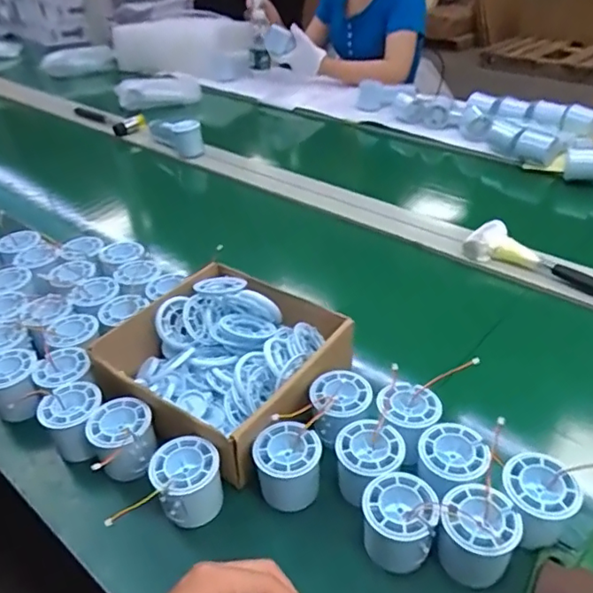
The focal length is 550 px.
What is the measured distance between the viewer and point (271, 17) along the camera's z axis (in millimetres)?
1368

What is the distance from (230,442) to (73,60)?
186.7cm

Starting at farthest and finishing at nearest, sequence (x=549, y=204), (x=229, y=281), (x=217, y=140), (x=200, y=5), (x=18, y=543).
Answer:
1. (x=200, y=5)
2. (x=217, y=140)
3. (x=18, y=543)
4. (x=549, y=204)
5. (x=229, y=281)

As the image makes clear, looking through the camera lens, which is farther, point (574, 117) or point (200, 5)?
point (200, 5)

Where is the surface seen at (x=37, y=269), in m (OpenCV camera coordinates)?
(-0.330, -0.034, 0.707)

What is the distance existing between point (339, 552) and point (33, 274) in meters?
0.503

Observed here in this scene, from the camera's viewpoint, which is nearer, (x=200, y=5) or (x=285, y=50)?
(x=285, y=50)

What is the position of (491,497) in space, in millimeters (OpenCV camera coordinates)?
(145, 150, 414)

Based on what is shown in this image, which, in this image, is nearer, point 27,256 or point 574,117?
point 27,256

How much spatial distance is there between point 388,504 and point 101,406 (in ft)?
0.880

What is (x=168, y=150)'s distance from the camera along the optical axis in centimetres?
115.3

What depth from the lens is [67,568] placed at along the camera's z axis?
1248 millimetres

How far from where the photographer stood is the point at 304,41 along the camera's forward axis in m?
1.424

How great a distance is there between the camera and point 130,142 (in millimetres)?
1283

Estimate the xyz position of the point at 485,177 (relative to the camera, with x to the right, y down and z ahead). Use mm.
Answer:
(381, -240, 1119)

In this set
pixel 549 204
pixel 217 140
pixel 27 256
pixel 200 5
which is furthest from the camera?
pixel 200 5

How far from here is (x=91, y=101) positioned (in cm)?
178.2

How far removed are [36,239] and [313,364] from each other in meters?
0.468

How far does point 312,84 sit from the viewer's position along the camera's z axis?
150.5cm

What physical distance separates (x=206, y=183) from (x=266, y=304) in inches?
25.68

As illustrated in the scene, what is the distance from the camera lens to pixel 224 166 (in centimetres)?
112.7

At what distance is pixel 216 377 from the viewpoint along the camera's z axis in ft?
1.831

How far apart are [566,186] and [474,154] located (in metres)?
0.203
